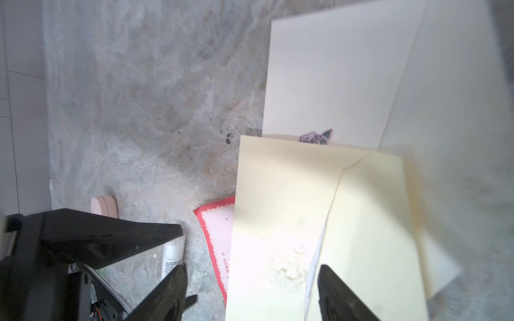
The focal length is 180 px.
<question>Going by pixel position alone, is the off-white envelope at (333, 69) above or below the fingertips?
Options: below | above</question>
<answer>above</answer>
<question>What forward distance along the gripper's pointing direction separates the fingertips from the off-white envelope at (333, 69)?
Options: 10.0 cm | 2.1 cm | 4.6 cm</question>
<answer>10.0 cm</answer>
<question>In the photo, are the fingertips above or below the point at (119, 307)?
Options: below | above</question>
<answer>above</answer>
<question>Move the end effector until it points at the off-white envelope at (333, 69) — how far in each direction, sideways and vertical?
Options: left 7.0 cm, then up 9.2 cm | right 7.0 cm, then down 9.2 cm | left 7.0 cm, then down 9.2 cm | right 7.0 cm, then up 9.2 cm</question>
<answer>right 7.0 cm, then up 9.2 cm</answer>
